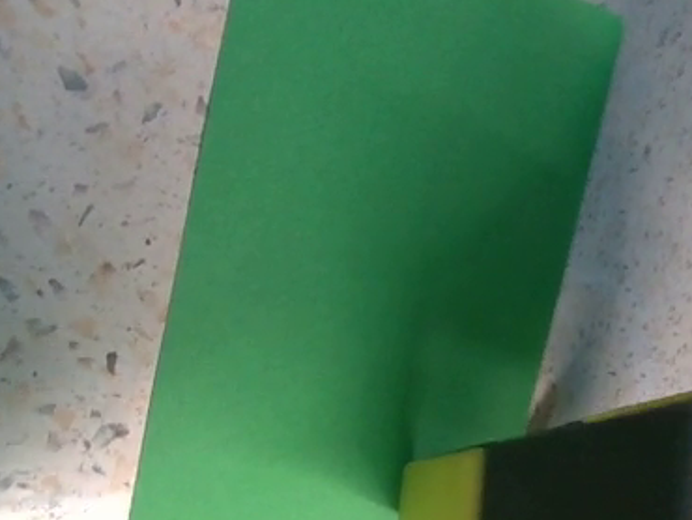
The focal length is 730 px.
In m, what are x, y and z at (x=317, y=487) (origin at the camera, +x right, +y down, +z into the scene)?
(-0.006, 0.047, 0.148)

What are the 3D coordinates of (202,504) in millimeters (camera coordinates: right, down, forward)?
(-26, 45, 129)

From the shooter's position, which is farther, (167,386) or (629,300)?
(629,300)

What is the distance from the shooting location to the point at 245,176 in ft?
0.415

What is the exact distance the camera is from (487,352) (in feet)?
0.597

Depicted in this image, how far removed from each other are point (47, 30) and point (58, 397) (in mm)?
53

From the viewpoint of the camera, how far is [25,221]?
0.102 m

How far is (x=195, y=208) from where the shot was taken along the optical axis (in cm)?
12.1

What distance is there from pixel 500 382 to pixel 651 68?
0.336 ft

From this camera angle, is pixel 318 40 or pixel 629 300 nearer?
pixel 318 40

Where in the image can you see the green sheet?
(371,240)

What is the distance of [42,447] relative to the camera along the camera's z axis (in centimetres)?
10.8

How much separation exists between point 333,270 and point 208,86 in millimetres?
43

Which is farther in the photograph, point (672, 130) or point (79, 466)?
point (672, 130)

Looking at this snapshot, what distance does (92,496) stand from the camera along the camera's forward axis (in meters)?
0.114

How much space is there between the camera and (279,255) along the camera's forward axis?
0.134 metres

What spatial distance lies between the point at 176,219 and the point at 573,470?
2.95 inches

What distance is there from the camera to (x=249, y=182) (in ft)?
0.417
